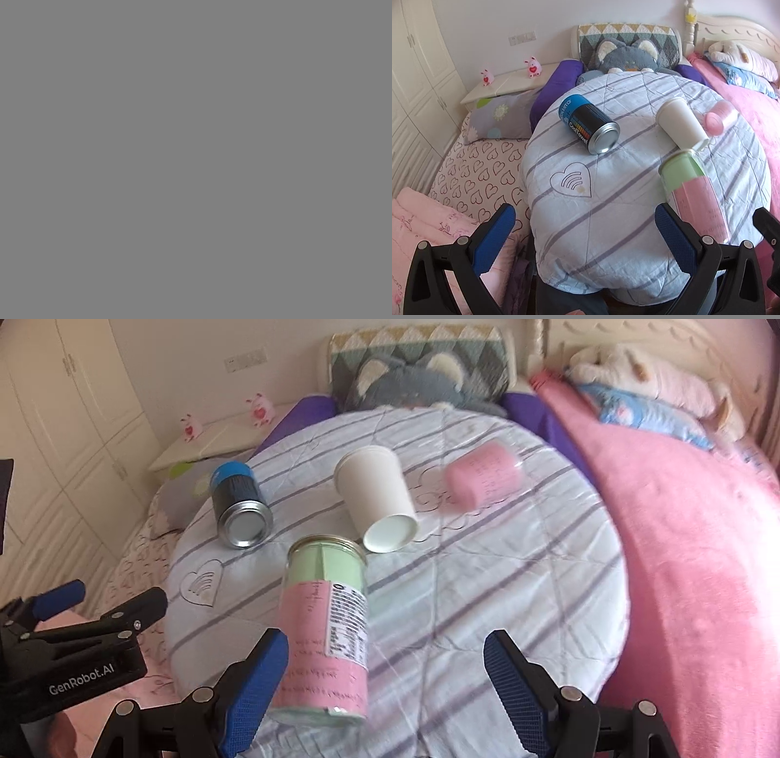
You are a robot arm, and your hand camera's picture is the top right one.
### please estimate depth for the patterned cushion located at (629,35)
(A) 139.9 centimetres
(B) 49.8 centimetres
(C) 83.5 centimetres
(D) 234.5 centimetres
C

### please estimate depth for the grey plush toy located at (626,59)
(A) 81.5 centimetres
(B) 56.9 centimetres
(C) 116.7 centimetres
A

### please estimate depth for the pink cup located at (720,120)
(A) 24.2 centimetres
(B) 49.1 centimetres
A

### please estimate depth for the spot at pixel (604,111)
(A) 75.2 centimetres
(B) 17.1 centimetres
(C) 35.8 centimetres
C

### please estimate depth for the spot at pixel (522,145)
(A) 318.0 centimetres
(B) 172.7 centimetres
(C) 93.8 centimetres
C

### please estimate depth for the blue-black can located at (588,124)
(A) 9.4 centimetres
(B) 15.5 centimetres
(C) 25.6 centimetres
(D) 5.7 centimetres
C

